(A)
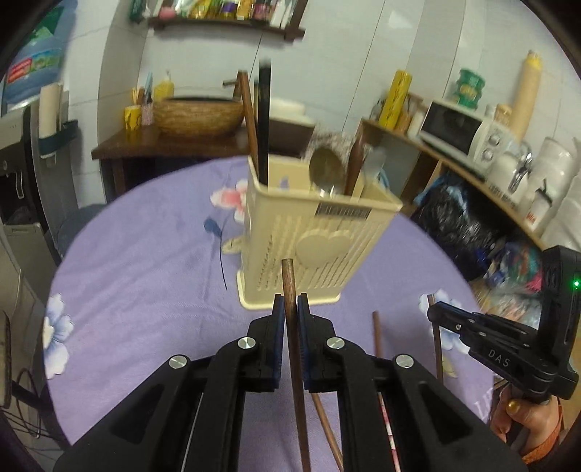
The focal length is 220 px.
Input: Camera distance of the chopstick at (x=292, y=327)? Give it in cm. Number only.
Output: 11.4
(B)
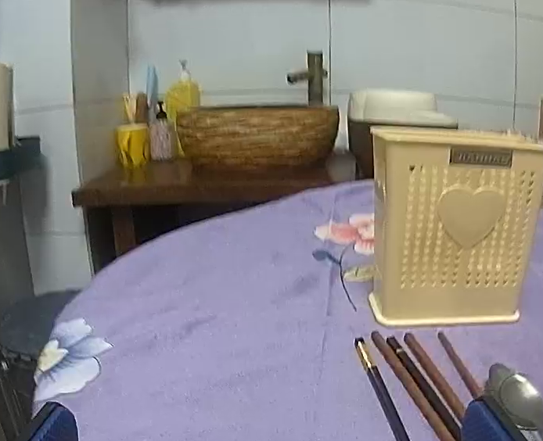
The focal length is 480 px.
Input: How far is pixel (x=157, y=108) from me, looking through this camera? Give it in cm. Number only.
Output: 131.2
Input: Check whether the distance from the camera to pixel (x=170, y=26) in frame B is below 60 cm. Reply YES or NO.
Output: NO
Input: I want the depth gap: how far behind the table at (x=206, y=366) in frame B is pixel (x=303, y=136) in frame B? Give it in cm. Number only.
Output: 68.0
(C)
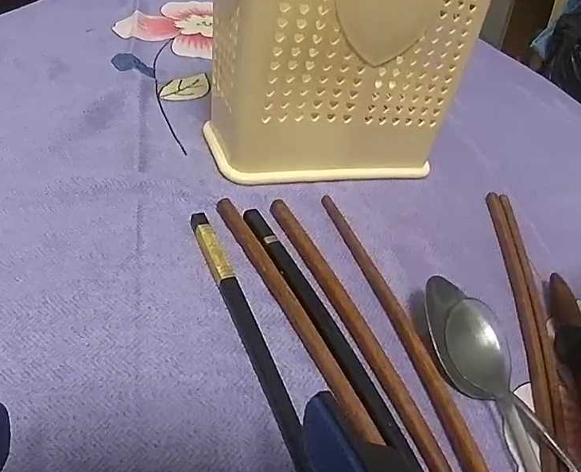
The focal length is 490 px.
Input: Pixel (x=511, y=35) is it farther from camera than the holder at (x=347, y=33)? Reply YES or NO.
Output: YES
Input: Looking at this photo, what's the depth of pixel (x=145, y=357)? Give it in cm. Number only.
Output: 16.3
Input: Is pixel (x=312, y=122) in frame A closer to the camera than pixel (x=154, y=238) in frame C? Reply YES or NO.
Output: NO
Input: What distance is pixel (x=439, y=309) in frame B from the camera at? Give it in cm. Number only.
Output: 37.8
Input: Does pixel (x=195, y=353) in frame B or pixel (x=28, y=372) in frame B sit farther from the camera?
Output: pixel (x=28, y=372) in frame B
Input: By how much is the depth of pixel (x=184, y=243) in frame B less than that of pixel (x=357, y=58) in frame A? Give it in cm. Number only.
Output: 30.0
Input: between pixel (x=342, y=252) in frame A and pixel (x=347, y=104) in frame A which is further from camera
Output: pixel (x=347, y=104) in frame A
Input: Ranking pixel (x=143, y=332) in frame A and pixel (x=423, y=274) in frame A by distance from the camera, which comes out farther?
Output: pixel (x=423, y=274) in frame A
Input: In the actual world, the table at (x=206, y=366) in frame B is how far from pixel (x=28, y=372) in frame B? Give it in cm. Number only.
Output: 66.5
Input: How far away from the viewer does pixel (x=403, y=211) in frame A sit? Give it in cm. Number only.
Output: 107.4
